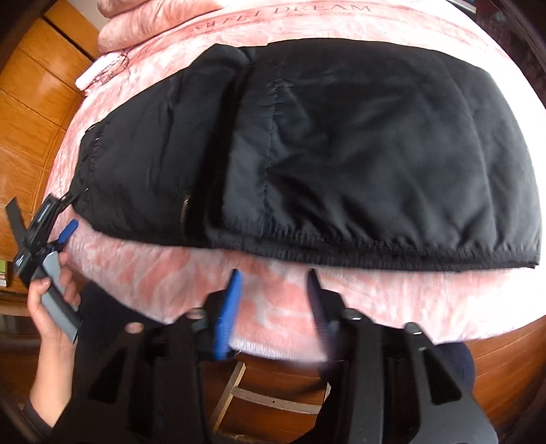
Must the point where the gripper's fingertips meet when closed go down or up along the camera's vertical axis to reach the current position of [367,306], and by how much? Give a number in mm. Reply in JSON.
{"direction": "down", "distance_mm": 27}

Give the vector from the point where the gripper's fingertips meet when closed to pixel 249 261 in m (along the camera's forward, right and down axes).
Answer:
(0.043, -0.021, -0.005)

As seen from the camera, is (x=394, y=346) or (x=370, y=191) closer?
(x=394, y=346)

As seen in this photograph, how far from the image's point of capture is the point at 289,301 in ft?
0.515

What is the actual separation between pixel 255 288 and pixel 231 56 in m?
0.224

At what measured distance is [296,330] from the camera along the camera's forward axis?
14.9 cm

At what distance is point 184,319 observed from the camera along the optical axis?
0.070 meters

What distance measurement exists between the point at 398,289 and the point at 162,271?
22.4cm

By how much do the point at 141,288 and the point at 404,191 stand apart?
10.54 inches

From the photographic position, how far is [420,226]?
100 millimetres

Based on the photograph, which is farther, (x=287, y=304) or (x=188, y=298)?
(x=188, y=298)

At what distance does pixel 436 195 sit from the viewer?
98 mm

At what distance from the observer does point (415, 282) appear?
0.439 feet

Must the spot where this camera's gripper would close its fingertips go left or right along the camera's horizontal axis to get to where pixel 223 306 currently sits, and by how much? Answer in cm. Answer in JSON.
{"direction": "left", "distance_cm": 2.3}

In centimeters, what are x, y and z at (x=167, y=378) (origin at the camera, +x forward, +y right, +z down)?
(4.1, -3.0, 4.4)

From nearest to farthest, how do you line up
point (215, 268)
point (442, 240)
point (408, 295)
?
point (442, 240) → point (408, 295) → point (215, 268)

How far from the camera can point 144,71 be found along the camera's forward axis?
0.343 metres

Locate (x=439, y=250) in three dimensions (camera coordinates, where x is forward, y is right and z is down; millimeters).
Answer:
(97, 101, 16)

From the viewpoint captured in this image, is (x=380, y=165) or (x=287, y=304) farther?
(x=287, y=304)

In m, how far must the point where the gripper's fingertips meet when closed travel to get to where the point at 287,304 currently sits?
0.040

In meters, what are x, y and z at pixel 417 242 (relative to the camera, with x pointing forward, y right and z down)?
(0.101, 0.084, 0.011)

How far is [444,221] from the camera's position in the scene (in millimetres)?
96

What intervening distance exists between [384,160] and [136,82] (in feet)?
1.808

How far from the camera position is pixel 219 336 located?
0.070m

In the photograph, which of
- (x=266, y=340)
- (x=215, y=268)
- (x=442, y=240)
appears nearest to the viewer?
(x=442, y=240)

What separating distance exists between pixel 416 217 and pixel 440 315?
0.096m

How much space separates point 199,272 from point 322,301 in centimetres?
13.5
